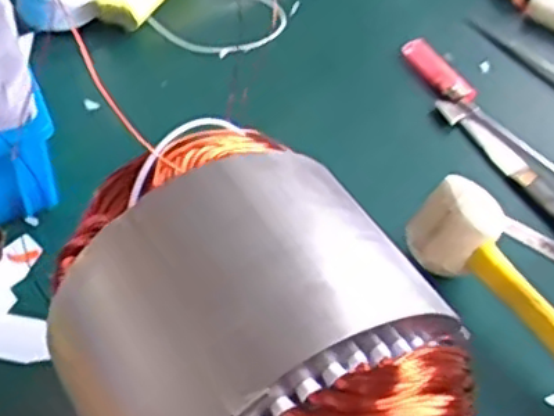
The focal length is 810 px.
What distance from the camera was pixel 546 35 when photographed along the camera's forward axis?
75.3 cm

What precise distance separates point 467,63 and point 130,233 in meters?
0.468

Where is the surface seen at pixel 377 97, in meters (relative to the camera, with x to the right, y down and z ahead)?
(0.087, -0.095, 0.694)

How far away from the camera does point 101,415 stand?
0.331 m

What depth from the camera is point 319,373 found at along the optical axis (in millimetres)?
294

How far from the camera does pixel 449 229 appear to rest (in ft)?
1.680

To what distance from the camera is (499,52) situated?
28.58 inches

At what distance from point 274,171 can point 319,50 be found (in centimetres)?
40.0

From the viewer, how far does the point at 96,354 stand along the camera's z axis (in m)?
0.332

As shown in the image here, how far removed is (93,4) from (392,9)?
0.905 feet

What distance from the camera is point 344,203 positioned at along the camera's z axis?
1.186 ft

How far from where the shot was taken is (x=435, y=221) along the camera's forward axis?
0.523 metres

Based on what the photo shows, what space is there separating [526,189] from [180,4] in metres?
0.352

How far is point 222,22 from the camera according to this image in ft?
2.418

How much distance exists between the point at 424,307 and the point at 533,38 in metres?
0.505

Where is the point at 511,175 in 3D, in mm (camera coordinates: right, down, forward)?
(183, -26, 628)

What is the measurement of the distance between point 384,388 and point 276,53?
0.475 meters

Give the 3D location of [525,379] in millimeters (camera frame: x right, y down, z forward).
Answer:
(154, 105, 509)
